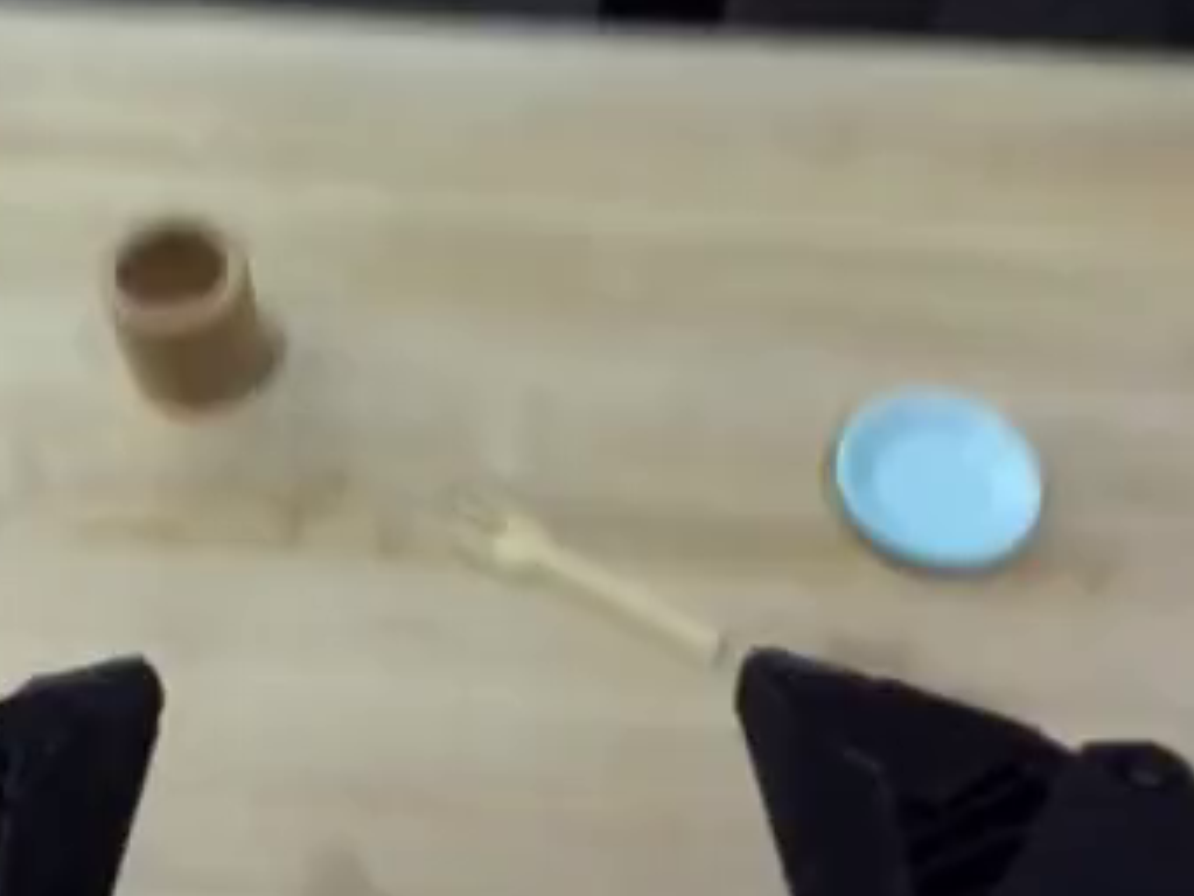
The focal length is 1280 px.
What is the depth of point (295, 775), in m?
0.46
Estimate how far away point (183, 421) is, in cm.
52.9
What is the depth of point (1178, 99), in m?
0.62
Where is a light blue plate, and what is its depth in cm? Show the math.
Position in the image: (940, 477)
Opposite edges: (828, 479), (1041, 479)
Apparent size = 1041 - 828 = 213 px
Actual size ≈ 8.5 cm
Distance = focal length × actual size / apparent size = 1280 × 8.5 / 213 = 51.1 cm
